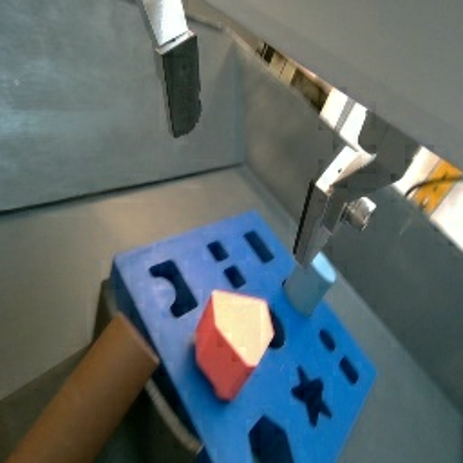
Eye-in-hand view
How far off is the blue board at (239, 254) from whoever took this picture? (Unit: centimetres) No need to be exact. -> 36 centimetres
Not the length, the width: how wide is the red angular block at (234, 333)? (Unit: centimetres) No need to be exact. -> 6 centimetres
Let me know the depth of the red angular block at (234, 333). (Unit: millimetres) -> 214 millimetres
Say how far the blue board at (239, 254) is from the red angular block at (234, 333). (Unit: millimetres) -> 147 millimetres
